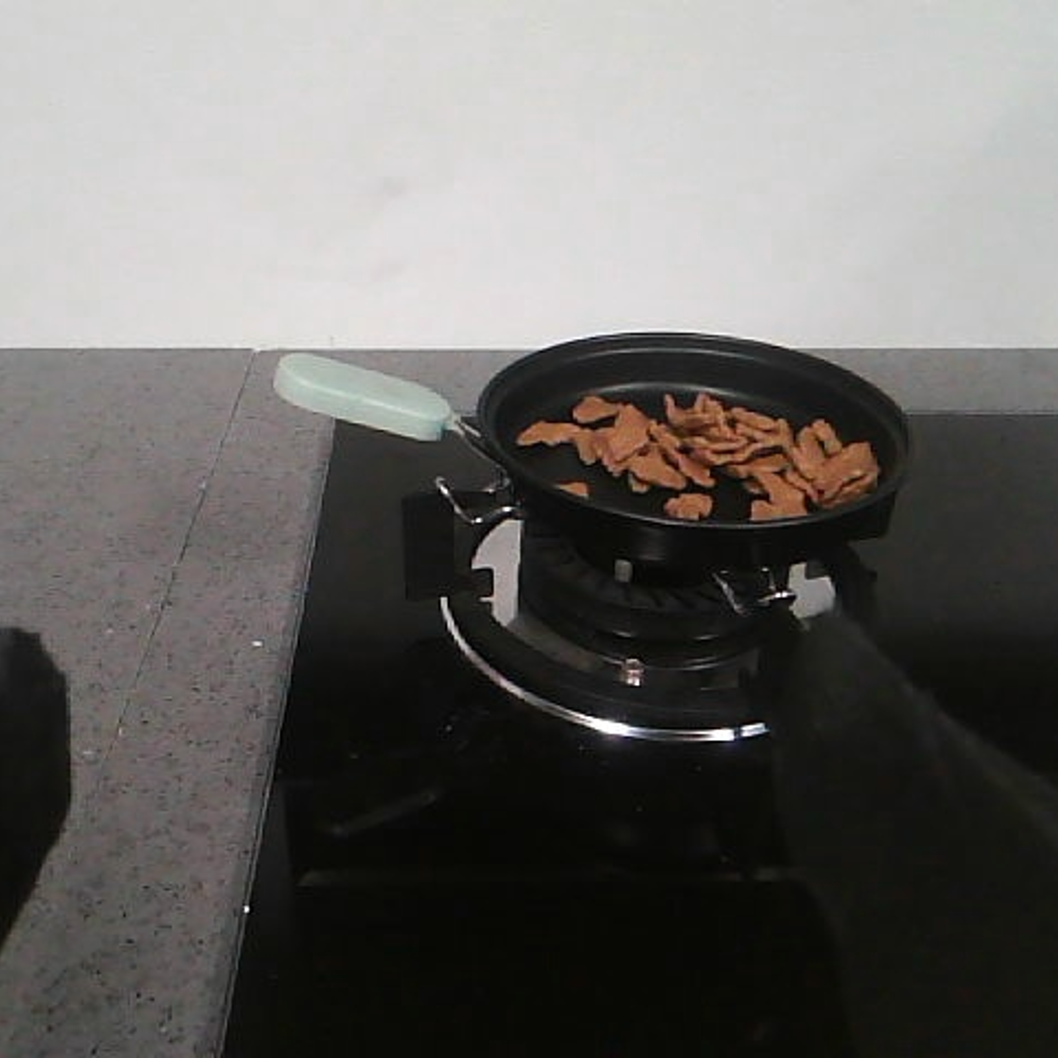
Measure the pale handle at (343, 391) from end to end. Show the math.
Real size ≈ 6.4 cm
Opposite edges: (275, 372), (449, 421)
Size in the image = sqrt((449 - 275)^2 + (421 - 372)^2) = 181 px
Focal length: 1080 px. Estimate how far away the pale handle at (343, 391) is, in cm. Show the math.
Depth = focal length * real size / size in the image = 1080 * 6.4 / 181 = 38.2 cm
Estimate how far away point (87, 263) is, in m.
0.67
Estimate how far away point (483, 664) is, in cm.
41.8
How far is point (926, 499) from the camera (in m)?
0.53
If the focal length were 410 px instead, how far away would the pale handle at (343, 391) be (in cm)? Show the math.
Depth = focal length * real size / size in the image = 410 * 6.4 / 181 = 14.5 cm
